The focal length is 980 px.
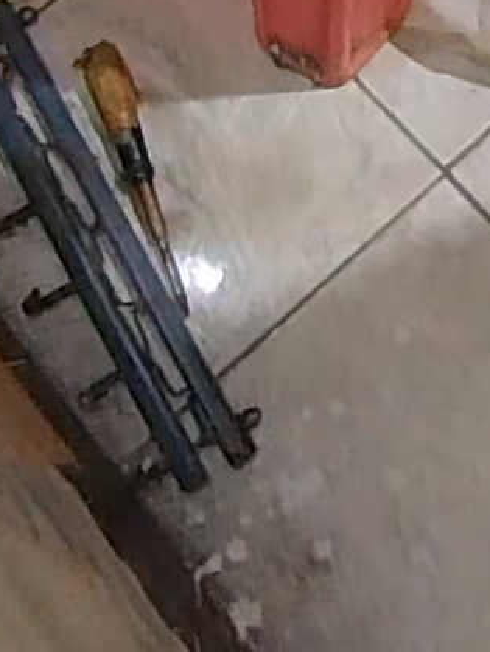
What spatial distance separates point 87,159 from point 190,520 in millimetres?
261

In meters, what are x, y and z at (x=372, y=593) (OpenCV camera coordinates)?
(0.083, 0.168, 0.670)

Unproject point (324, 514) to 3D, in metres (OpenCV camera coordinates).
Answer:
(0.053, 0.120, 0.676)

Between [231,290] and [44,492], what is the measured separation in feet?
0.793

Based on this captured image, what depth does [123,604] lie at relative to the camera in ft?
1.542

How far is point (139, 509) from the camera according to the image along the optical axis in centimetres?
67.3

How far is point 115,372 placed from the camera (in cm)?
69.0

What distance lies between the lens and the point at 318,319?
0.692 metres

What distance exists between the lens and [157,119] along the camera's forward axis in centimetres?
71.2

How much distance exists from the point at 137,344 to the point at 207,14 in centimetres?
25.0

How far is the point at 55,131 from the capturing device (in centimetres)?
72.2

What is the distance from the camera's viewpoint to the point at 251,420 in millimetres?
687

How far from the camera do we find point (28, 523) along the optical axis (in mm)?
438

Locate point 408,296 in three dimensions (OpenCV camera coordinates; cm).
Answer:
(11.4, -2.2, 68.9)

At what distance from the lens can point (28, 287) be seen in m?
0.699

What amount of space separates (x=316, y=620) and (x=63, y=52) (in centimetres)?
43.3

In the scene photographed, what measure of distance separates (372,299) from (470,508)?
0.489ft

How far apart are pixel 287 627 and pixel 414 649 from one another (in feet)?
0.268
